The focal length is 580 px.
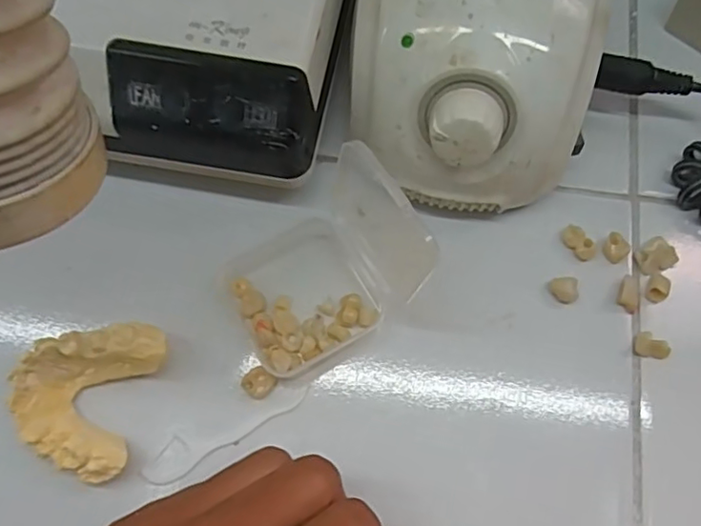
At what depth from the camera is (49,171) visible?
0.483ft

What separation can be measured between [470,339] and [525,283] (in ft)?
0.121

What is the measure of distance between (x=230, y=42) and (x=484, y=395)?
17.4cm

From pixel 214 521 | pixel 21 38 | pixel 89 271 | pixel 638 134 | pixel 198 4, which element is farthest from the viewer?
pixel 89 271

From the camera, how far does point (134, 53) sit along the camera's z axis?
22.0 cm

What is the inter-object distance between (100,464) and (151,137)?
0.128m

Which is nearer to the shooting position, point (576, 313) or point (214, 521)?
point (214, 521)

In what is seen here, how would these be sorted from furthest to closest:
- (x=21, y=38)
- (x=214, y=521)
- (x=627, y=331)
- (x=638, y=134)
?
(x=638, y=134), (x=627, y=331), (x=214, y=521), (x=21, y=38)

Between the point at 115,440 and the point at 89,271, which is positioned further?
the point at 89,271

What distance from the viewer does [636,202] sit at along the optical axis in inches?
10.61

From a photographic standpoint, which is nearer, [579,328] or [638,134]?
[579,328]

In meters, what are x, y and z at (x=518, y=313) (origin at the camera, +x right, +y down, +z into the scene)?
(0.075, 0.023, 0.254)

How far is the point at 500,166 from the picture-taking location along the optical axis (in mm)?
235

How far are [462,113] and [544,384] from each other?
0.395ft

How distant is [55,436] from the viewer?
23.3cm

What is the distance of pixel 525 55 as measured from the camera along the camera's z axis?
0.213 m

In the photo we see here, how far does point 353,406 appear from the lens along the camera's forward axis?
24.2 cm

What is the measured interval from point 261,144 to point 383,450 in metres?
0.132

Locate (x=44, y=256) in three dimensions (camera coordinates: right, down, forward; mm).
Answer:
(-251, -5, 501)

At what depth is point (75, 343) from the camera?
0.237 m

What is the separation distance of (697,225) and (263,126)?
20.4 cm

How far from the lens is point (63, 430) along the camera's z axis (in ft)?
0.769

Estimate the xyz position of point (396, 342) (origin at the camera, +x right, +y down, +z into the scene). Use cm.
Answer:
(2.0, 3.4, 24.8)
